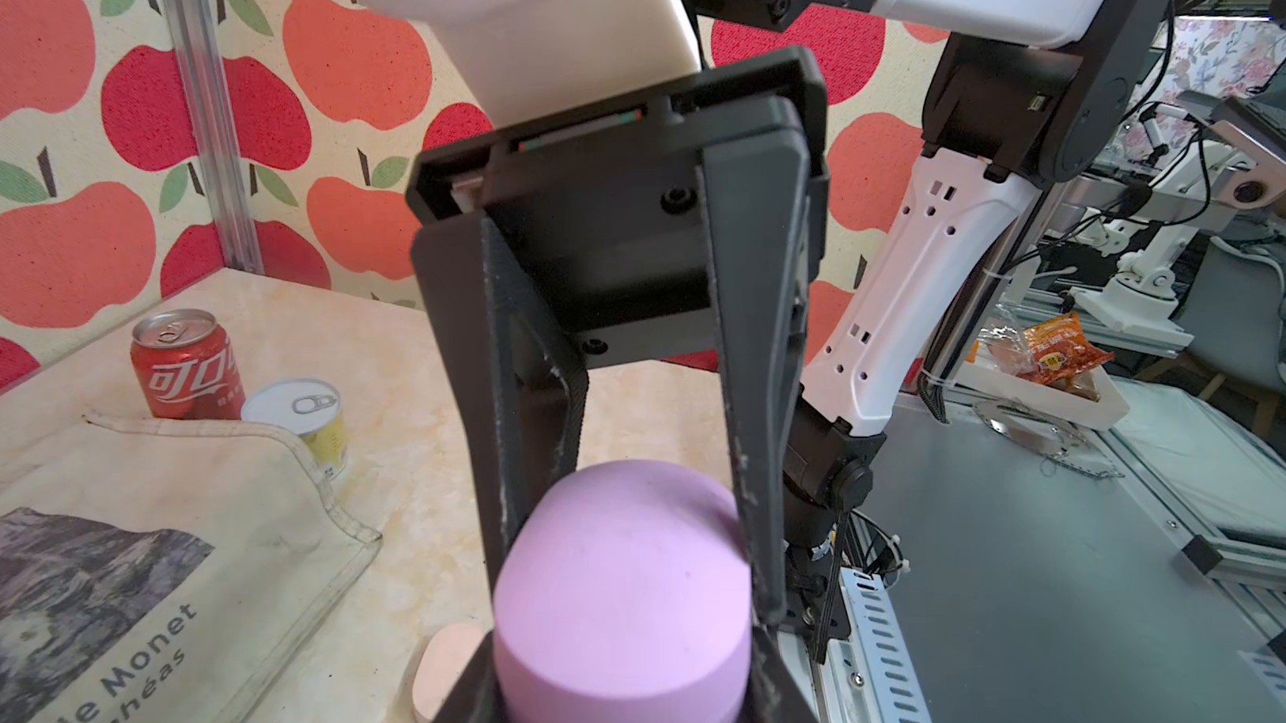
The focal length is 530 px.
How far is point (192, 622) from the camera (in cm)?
30.9
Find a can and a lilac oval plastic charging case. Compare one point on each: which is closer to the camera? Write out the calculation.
Can: pixel (180, 343), depth ≈ 41.8 cm
Lilac oval plastic charging case: pixel (623, 590), depth ≈ 8.1 cm
Comparison: 8.1 < 41.8
Closer to the camera: lilac oval plastic charging case
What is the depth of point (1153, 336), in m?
1.046
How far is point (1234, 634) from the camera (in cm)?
50.9
